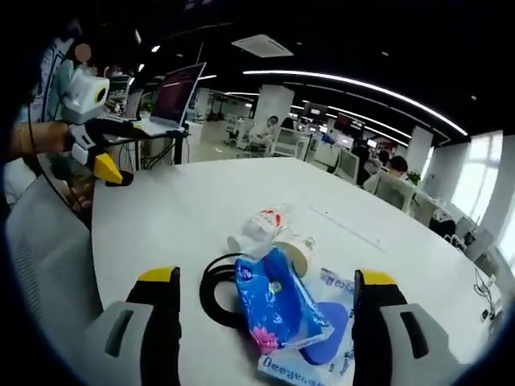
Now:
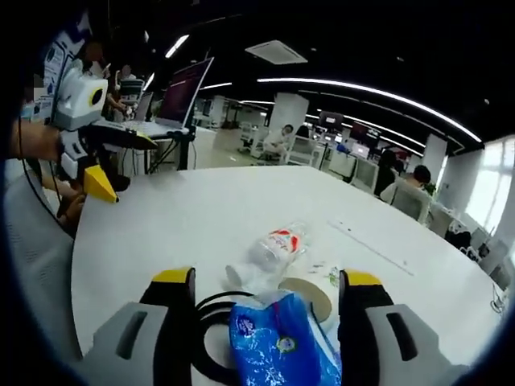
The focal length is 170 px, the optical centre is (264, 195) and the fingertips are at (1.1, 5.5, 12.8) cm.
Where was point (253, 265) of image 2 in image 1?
[246, 237]
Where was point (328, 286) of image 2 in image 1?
[304, 248]
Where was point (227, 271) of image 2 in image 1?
[228, 241]
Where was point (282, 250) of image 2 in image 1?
[268, 224]
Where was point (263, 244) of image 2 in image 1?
[254, 220]
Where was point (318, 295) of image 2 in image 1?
[297, 255]
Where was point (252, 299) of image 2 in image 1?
[248, 257]
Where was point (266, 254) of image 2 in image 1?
[256, 228]
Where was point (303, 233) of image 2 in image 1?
[286, 213]
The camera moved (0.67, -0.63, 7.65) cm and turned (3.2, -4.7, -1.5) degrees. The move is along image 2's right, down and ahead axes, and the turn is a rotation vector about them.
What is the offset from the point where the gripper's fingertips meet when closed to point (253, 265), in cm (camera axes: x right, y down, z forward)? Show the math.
Match in image 1: (246, 237)
Lens distortion: too large to triangulate
Depth ≈ 23.6 cm
Right of the camera ≈ -1.6 cm
Down from the camera ≈ 10.3 cm
Offset = (right, down, depth) - fingertips = (-1.6, 10.3, 23.6) - (1.1, 5.5, 12.8) = (-2.7, 4.8, 10.8) cm
Is that point where the fingertips would close? no
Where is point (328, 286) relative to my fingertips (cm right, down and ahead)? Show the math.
Match in image 1: (304, 248)
Lens distortion: too large to triangulate
Depth ≈ 16.3 cm
Right of the camera ≈ 7.2 cm
Down from the camera ≈ 10.3 cm
Offset = (right, down, depth) - fingertips = (7.2, 10.3, 16.3) - (1.1, 5.5, 12.8) = (6.1, 4.8, 3.5) cm
Is that point where the fingertips would close? no
